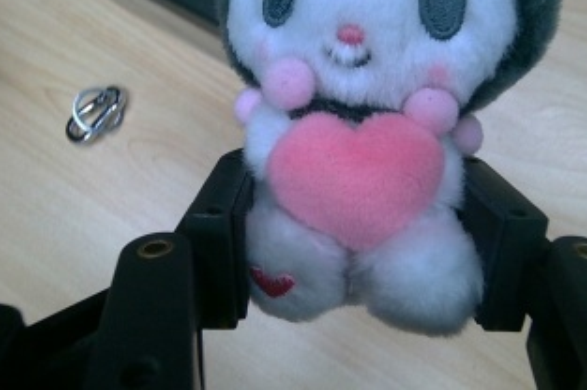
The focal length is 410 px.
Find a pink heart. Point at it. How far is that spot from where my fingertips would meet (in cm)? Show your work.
Where the fingertips would meet: at (346, 188), depth ~ 11.2 cm
Pink heart: at (355, 177), depth ~ 7.0 cm
Ahead = object depth - fingertip depth = 7.0 - 11.2 = -4.2 cm
Right of the fingertips ~ -0.2 cm
Down from the fingertips ~ -0.4 cm
Total distance = sqrt(ahead**2 + right**2 + down**2) = sqrt((-4.2)**2 + (-0.2)**2 + (-0.4)**2) = 4.2 cm
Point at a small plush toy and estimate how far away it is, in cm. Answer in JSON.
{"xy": [385, 30], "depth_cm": 7.0}
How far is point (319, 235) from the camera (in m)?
0.076
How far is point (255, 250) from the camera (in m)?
0.082
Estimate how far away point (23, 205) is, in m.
0.278
